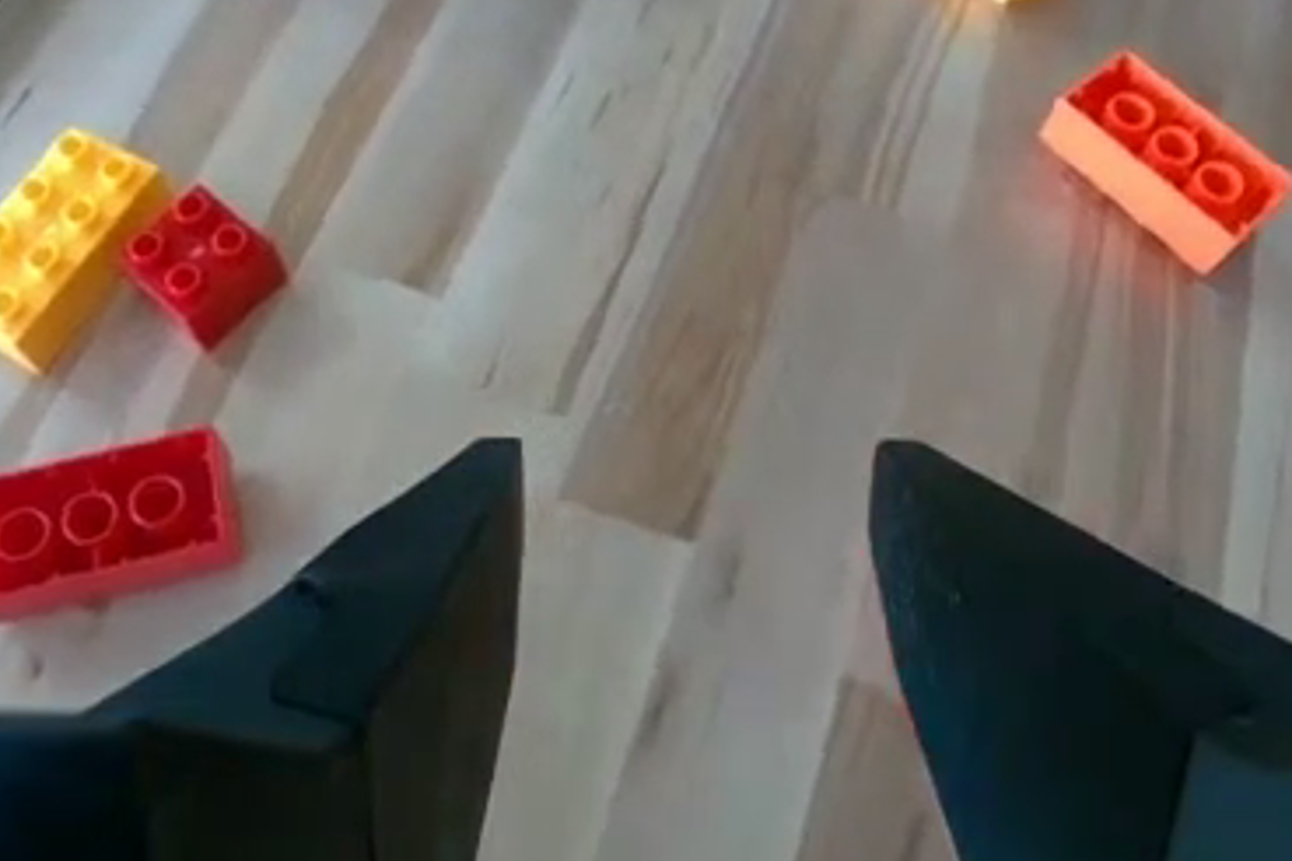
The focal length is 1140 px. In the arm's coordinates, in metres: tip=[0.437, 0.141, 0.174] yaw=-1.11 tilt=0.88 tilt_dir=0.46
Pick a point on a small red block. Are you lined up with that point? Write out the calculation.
Small red block: at (204, 257)
Spot straight below the gripper: (664, 774)
Offset right in the picture ≈ -0.125 m
Offset up in the picture ≈ 0.131 m
Picture right, in the arm's axes = (cos(yaw), sin(yaw)) = (cos(-1.11), sin(-1.11)) = (0.445, -0.896)
Picture up, in the arm's axes = (-sin(yaw), cos(yaw)) = (0.896, 0.445)
Move = offset right × picture right + offset up × picture up = -0.125 × (0.445, -0.896) + 0.131 × (0.896, 0.445) = (0.062, 0.170) m
Goal = tip + move = (0.437, 0.141) + (0.062, 0.170) = (0.499, 0.311) m
Length of the move = √(0.062² + 0.170²) = 0.181 m
Lined up (within 0.02 m)? 0.181 ≥ 0.02, so no
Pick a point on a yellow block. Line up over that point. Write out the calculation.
Yellow block: at (40, 243)
Spot straight below the gripper: (664, 774)
Offset right in the picture ≈ -0.171 m
Offset up in the picture ≈ 0.133 m
Picture right, in the arm's axes = (cos(yaw), sin(yaw)) = (cos(-1.11), sin(-1.11)) = (0.445, -0.896)
Picture up, in the arm's axes = (-sin(yaw), cos(yaw)) = (0.896, 0.445)
Move = offset right × picture right + offset up × picture up = -0.171 × (0.445, -0.896) + 0.133 × (0.896, 0.445) = (0.043, 0.212) m
Goal = tip + move = (0.437, 0.141) + (0.043, 0.212) = (0.480, 0.353) m
Length of the move = √(0.043² + 0.212²) = 0.216 m
Lined up already (within 0.02 m)? 0.216 ≥ 0.02, so no
